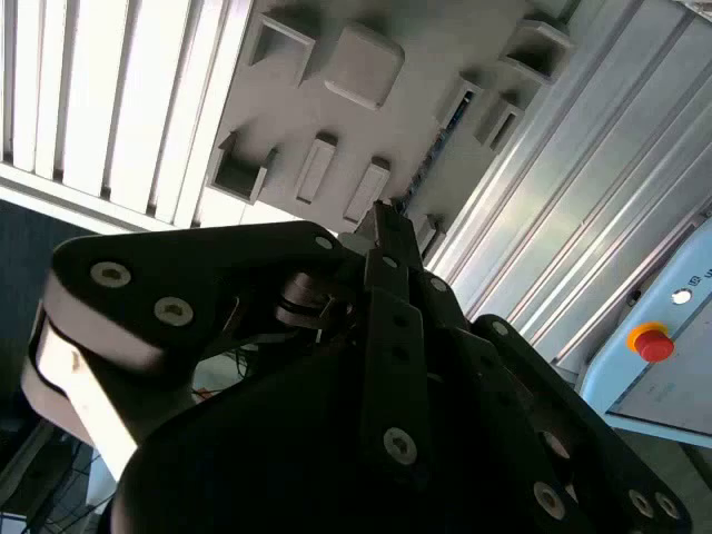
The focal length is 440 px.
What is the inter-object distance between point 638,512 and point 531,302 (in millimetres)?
371

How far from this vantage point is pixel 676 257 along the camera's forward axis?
0.398 meters

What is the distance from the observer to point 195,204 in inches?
15.25

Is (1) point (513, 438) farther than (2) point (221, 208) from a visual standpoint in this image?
No

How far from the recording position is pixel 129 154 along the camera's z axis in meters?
0.365

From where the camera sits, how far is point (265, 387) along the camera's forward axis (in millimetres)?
74

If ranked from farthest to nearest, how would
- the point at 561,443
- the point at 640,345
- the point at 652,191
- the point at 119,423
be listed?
1. the point at 640,345
2. the point at 652,191
3. the point at 561,443
4. the point at 119,423

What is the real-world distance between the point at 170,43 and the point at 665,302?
48.4 cm

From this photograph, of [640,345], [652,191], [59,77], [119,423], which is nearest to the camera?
[119,423]

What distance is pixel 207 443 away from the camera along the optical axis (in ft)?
0.200

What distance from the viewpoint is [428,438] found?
0.238 ft

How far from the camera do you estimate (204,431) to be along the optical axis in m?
0.062

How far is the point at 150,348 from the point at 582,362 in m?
0.503

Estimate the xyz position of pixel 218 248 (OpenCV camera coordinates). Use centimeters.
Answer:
(-3.0, -0.3, 9.8)

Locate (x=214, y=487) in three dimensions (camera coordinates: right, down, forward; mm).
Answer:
(-18, 29, 56)

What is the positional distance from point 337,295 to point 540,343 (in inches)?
16.13

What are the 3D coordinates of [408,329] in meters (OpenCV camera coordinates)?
(0.012, 0.015, 0.097)

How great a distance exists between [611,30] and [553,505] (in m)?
0.344

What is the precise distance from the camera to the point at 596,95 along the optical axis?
12.90 inches

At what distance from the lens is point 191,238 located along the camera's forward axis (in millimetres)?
96

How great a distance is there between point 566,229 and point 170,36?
0.356 metres

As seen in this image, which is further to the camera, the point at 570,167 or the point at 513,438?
the point at 570,167

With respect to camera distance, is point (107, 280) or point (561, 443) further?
point (561, 443)
